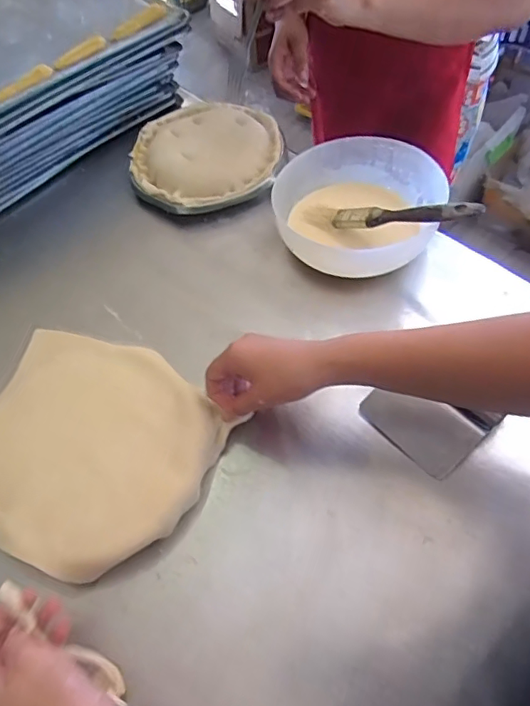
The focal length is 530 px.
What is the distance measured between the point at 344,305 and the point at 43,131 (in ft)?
1.517

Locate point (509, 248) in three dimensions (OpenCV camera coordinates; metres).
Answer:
(0.809, -0.347, 1.783)

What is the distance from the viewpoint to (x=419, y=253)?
574 mm

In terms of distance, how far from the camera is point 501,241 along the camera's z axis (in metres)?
1.779

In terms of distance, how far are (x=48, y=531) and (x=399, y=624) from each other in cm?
28.7

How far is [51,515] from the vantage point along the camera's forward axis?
1.399 ft

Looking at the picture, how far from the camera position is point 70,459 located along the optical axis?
45.2cm

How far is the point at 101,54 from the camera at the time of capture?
671 millimetres

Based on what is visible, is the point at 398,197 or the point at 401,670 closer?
the point at 401,670

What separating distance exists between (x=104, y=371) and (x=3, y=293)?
0.216 meters

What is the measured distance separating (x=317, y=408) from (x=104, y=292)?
0.284 meters

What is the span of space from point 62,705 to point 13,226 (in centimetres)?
57.8

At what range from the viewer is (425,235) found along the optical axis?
0.557m

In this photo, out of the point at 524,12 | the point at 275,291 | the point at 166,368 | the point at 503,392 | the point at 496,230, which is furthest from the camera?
the point at 496,230

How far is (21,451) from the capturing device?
1.490ft

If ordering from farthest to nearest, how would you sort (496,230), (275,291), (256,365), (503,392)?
1. (496,230)
2. (275,291)
3. (256,365)
4. (503,392)

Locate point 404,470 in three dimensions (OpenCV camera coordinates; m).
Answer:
(0.123, 0.105, 0.473)

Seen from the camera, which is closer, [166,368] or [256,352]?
[256,352]

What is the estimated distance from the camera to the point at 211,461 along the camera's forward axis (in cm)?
47.6

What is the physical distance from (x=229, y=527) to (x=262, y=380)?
132mm

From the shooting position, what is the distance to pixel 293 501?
0.460 meters

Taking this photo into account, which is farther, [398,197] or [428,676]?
[398,197]

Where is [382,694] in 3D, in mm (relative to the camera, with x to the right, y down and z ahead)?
(85, 250, 388)
